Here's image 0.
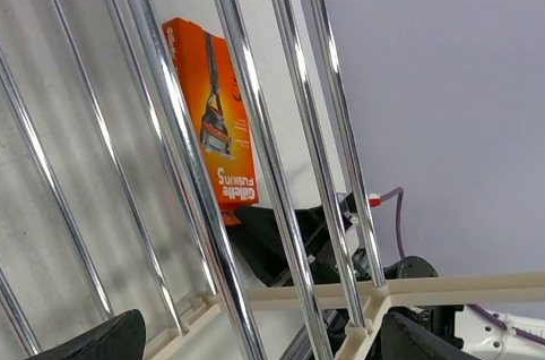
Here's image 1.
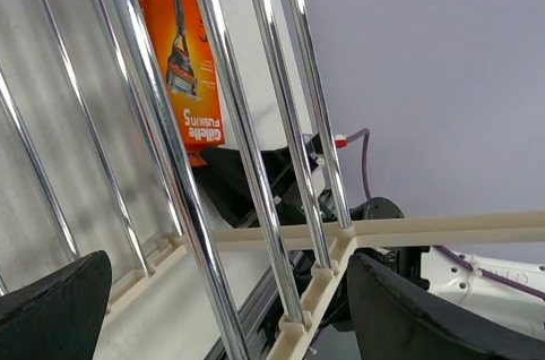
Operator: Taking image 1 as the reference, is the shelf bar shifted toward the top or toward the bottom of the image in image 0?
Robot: Toward the bottom
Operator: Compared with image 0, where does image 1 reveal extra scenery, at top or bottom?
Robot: Bottom
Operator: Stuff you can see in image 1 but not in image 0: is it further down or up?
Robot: Down
